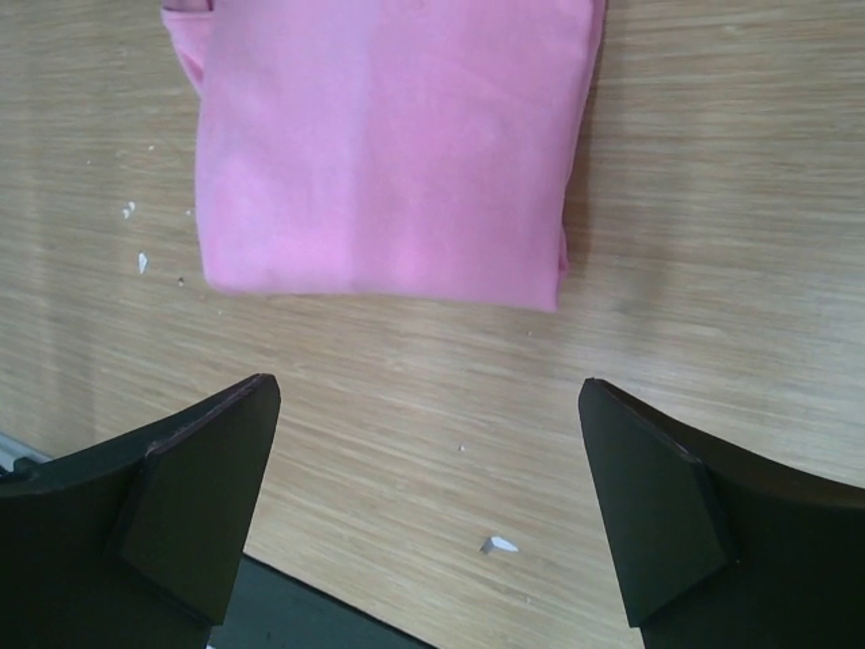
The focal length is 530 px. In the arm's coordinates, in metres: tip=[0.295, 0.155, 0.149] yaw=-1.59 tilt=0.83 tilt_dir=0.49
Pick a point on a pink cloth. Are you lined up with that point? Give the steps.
Pink cloth: at (388, 141)
Spot straight below the gripper: (558, 316)
Error right in the image ≈ -0.074 m
Error up in the image ≈ 0.085 m
Image right, in the arm's axes = (cos(yaw), sin(yaw)) = (cos(-1.59), sin(-1.59)) = (-0.019, -1.000)
Image up, in the arm's axes = (-sin(yaw), cos(yaw)) = (1.000, -0.019)
Move = error right * image right + error up * image up = -0.074 * (-0.019, -1.000) + 0.085 * (1.000, -0.019) = (0.086, 0.072) m
Target = tip + move = (0.295, 0.155) + (0.086, 0.072) = (0.381, 0.227) m
Length of the move = sqrt(0.086^2 + 0.072^2) = 0.112 m
Lined up (within 0.02 m)? 0.112 >= 0.02, so no
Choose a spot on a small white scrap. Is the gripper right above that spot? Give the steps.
Small white scrap: at (493, 544)
Spot straight below the gripper: (558, 316)
Error right in the image ≈ -0.032 m
Error up in the image ≈ -0.141 m
Image right, in the arm's axes = (cos(yaw), sin(yaw)) = (cos(-1.59), sin(-1.59)) = (-0.019, -1.000)
Image up, in the arm's axes = (-sin(yaw), cos(yaw)) = (1.000, -0.019)
Move = error right * image right + error up * image up = -0.032 * (-0.019, -1.000) + (-0.141) * (1.000, -0.019) = (-0.140, 0.035) m
Target = tip + move = (0.295, 0.155) + (-0.140, 0.035) = (0.155, 0.190) m
Length of the move = sqrt((-0.140)^2 + 0.035^2) = 0.144 m
Lined up (within 0.02 m)? 0.144 >= 0.02, so no
